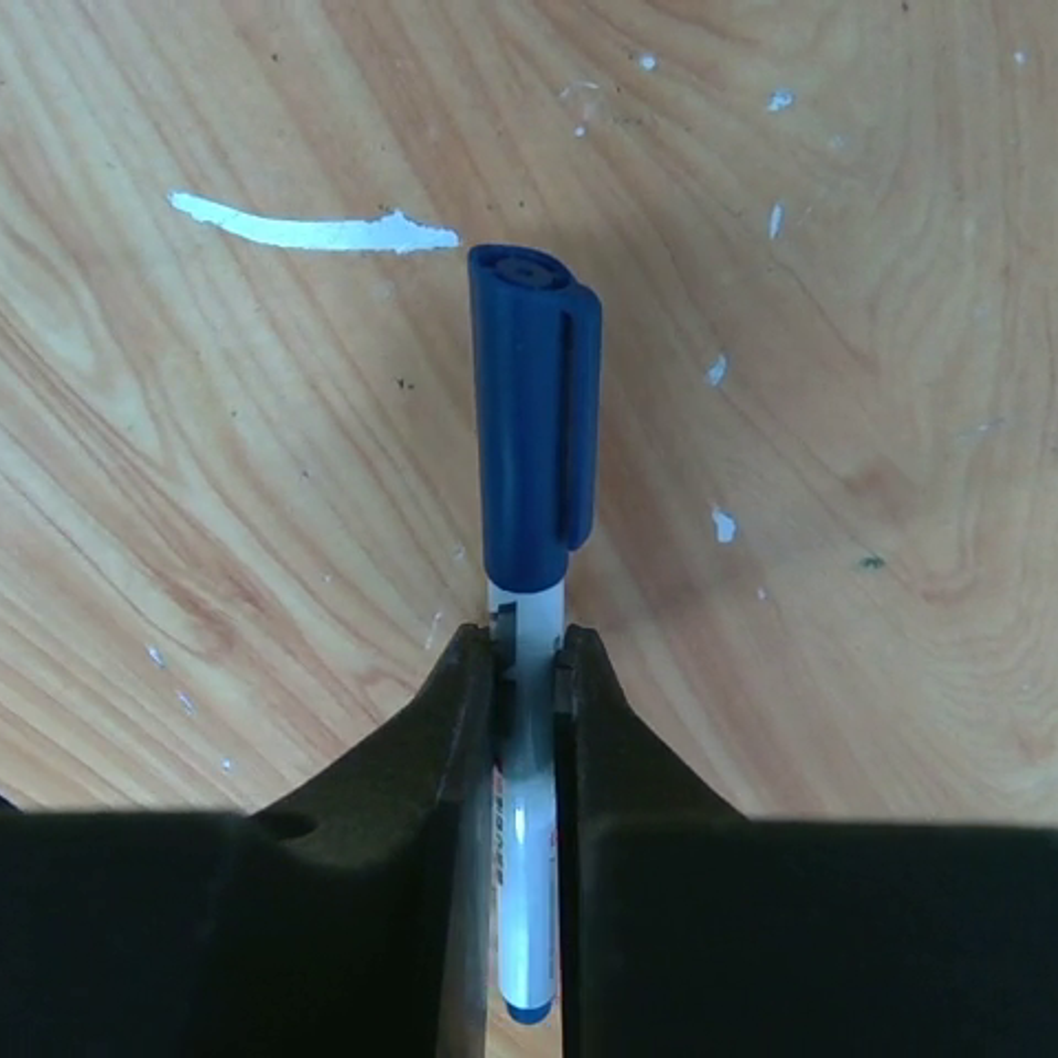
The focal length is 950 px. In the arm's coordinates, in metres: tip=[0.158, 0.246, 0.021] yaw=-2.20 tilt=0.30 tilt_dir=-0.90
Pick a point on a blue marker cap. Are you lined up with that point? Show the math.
Blue marker cap: pixel (532, 307)
Where the gripper would land: (533, 626)
Error right in the image ~ 0.000 m
Error up in the image ~ 0.063 m
Image right, in the arm's axes = (cos(yaw), sin(yaw)) = (cos(-2.20), sin(-2.20)) = (-0.589, -0.808)
Image up, in the arm's axes = (-sin(yaw), cos(yaw)) = (0.808, -0.589)
Move = error right * image right + error up * image up = 0.000 * (-0.589, -0.808) + 0.063 * (0.808, -0.589) = (0.051, -0.037) m
Goal = tip + move = (0.158, 0.246) + (0.051, -0.037) = (0.209, 0.209) m
Distance to move = sqrt(0.051**2 + (-0.037)**2) = 0.063 m
Lined up (within 0.02 m)? 0.063 >= 0.02, so no
